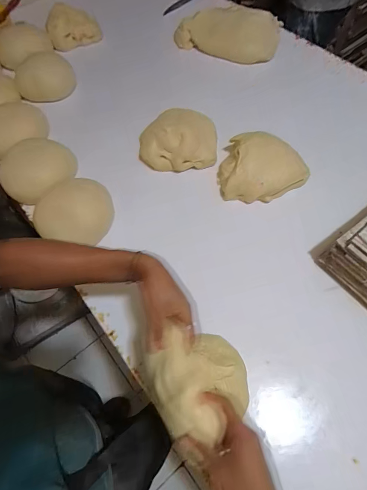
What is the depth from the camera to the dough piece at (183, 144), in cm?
71.0
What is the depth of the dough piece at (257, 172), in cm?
65.4
